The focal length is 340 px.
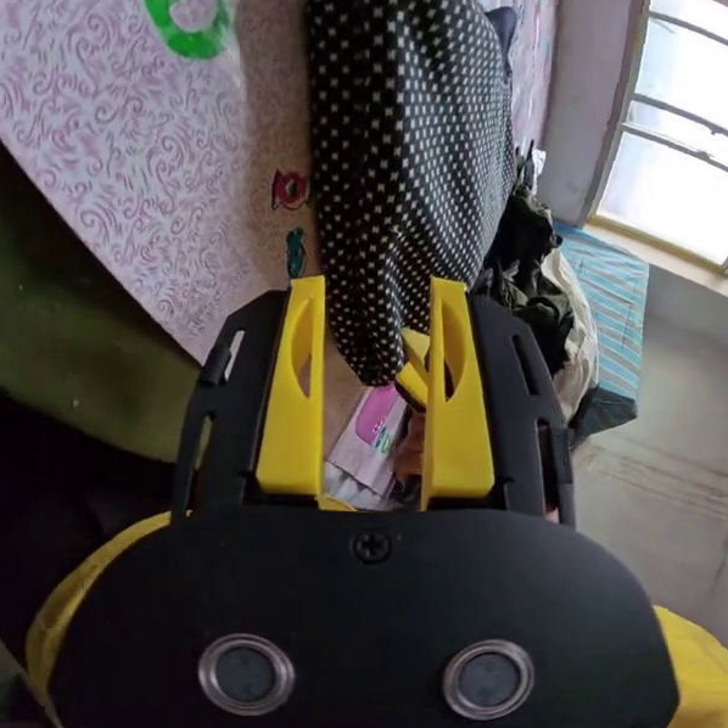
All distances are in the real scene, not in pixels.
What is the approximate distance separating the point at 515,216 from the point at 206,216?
1111 mm

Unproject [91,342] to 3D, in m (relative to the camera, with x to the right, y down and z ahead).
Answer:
(-0.118, -0.003, 0.122)

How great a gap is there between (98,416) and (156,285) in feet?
0.244

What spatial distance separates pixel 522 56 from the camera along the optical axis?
2.033ft

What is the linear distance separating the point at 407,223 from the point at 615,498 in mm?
2852

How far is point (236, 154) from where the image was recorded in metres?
0.137

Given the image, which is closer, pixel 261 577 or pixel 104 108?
pixel 261 577

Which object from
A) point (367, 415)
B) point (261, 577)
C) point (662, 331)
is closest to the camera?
point (261, 577)

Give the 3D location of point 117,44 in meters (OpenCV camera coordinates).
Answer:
(-0.091, -0.106, 0.065)

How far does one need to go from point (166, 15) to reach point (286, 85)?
7.9cm

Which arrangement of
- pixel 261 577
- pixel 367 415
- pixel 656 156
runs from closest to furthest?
pixel 261 577 → pixel 367 415 → pixel 656 156

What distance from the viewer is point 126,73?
7.5cm

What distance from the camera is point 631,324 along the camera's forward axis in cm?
190.0

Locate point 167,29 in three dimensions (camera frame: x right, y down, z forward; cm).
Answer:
(-7.9, -12.3, 7.5)

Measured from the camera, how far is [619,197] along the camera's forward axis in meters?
2.074

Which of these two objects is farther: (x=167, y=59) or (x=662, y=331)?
(x=662, y=331)

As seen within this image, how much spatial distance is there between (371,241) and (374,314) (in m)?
0.062

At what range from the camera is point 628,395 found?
5.562 ft

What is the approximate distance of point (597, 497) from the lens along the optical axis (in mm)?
2112

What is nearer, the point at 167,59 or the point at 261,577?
the point at 261,577

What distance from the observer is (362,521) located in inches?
2.28

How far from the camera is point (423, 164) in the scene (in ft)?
0.588

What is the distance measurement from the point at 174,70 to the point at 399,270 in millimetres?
189
